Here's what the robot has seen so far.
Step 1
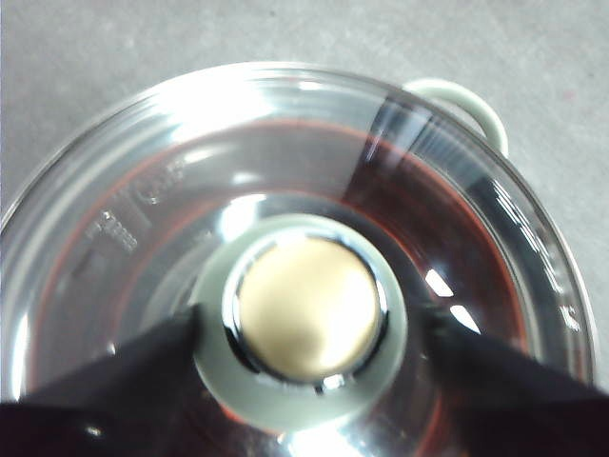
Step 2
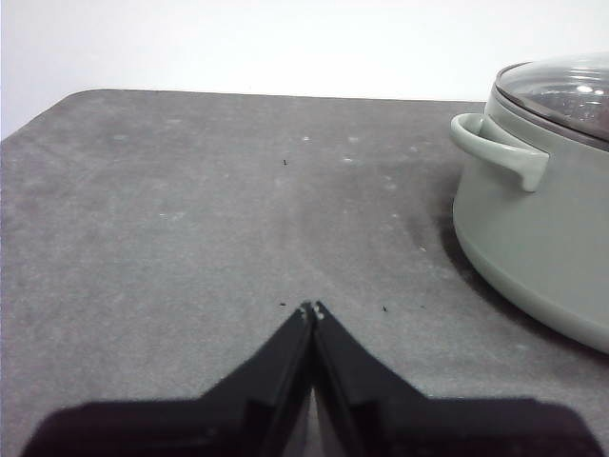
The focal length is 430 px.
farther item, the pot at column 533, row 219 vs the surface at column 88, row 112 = surface at column 88, row 112
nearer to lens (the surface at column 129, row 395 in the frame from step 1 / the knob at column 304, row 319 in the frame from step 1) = surface at column 129, row 395 in the frame from step 1
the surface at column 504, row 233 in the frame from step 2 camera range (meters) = 0.285
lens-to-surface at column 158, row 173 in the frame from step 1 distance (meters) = 0.202
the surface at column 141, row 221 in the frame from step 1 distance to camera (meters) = 0.205
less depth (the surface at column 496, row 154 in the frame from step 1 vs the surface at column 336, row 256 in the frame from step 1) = surface at column 336, row 256 in the frame from step 1
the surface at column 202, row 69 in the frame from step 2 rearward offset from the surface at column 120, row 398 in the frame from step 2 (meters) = 0.478
